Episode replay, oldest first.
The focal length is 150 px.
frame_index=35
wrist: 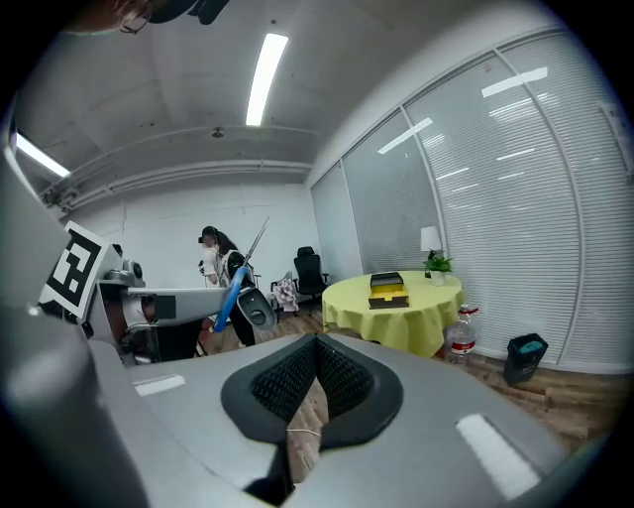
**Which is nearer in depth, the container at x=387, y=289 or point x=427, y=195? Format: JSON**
{"estimate": "container at x=387, y=289"}

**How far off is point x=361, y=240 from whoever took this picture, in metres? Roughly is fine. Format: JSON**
{"estimate_m": 2.0}

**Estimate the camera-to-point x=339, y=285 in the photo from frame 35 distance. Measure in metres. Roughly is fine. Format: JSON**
{"estimate_m": 1.3}

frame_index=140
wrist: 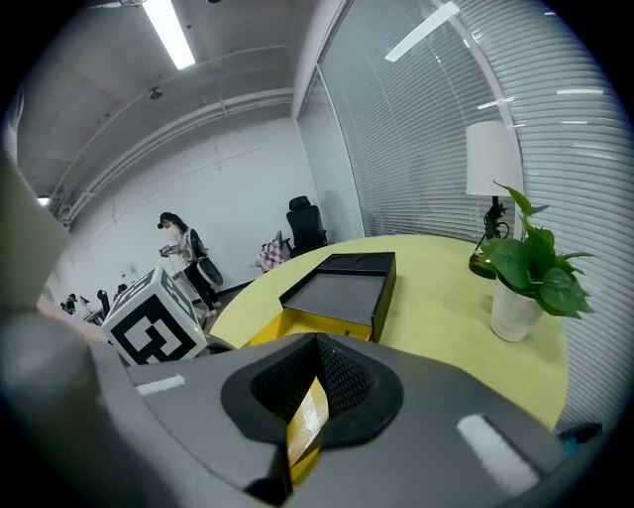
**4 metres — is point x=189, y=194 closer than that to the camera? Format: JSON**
{"estimate": true}

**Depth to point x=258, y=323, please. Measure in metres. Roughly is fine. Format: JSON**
{"estimate_m": 0.4}

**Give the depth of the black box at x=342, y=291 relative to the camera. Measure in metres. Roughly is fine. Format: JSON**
{"estimate_m": 0.3}

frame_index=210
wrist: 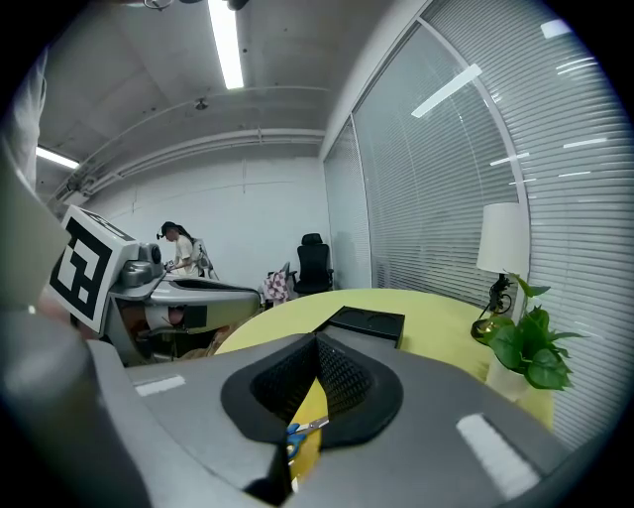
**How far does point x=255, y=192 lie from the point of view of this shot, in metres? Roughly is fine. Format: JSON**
{"estimate_m": 2.3}

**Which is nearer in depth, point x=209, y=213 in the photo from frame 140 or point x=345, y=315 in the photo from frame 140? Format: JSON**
{"estimate": "point x=345, y=315 in the photo from frame 140"}

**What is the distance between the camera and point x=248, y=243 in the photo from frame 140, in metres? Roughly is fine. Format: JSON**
{"estimate_m": 2.3}

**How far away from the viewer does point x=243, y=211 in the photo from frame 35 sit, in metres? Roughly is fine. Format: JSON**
{"estimate_m": 2.6}

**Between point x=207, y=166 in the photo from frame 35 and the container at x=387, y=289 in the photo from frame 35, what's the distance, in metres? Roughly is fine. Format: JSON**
{"estimate_m": 2.9}

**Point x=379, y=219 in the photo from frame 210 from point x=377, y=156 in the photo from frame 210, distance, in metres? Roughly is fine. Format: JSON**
{"estimate_m": 0.5}

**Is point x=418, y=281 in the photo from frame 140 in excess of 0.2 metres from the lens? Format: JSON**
{"estimate": true}

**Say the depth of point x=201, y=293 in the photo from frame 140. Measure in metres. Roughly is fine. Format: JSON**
{"estimate_m": 1.8}

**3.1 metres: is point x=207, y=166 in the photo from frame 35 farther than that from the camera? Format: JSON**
{"estimate": false}

